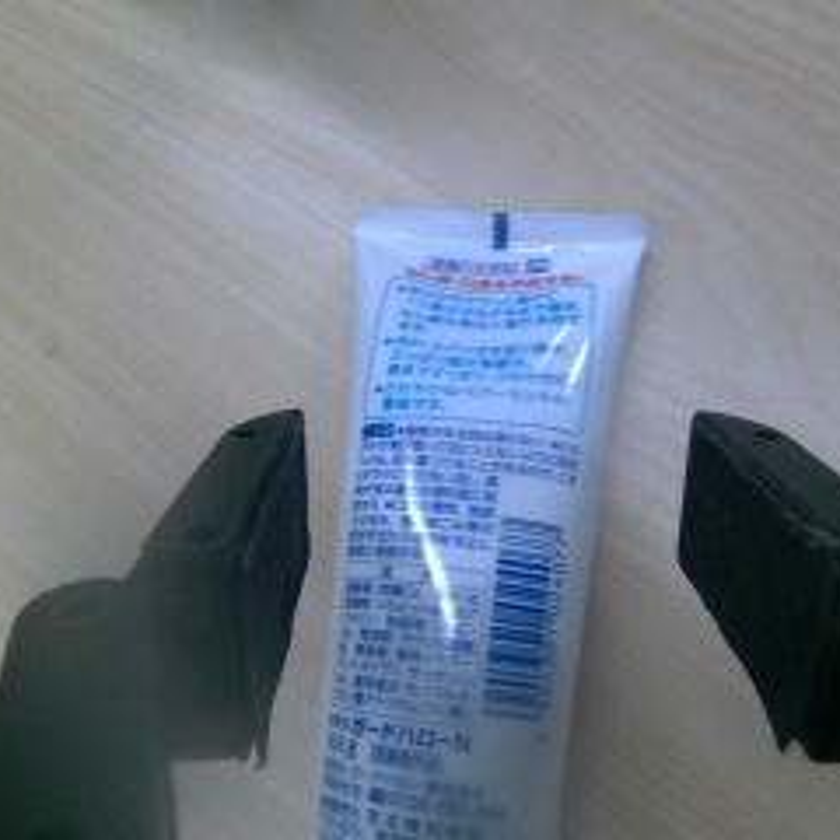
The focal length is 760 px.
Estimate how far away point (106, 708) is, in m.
0.055
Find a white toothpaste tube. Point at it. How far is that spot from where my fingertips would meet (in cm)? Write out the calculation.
Where the fingertips would meet: at (489, 463), depth: about 11.2 cm
White toothpaste tube: at (495, 288), depth: about 15.3 cm
Forward = object depth - fingertip depth = 15.3 - 11.2 = 4.1 cm
Right of the fingertips: about 0.4 cm
Down from the fingertips: about -3.3 cm
Straight-line distance = sqrt(forward^2 + right^2 + down^2) = sqrt(4.1^2 + 0.4^2 + (-3.3)^2) = 5.3 cm
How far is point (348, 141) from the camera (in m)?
0.176
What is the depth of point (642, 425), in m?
0.154
